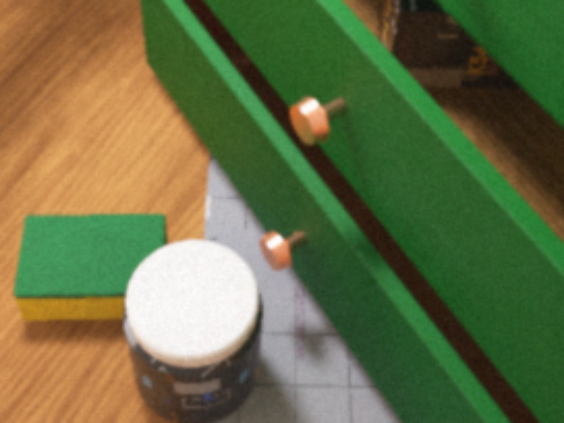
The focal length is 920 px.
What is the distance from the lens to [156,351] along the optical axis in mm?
549

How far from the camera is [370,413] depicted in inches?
25.38

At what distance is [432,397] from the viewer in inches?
21.98

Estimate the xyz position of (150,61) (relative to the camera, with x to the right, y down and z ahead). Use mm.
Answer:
(-110, -127, 770)

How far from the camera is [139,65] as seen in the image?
807mm

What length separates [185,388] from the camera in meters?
0.575

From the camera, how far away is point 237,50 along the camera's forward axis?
0.793 m

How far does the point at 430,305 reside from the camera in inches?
26.37

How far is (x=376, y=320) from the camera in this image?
0.582 m

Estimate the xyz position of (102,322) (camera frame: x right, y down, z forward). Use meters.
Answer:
(-0.128, 0.079, 0.675)

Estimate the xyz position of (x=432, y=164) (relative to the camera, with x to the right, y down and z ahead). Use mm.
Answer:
(77, -24, 465)

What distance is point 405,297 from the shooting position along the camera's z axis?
1.792ft
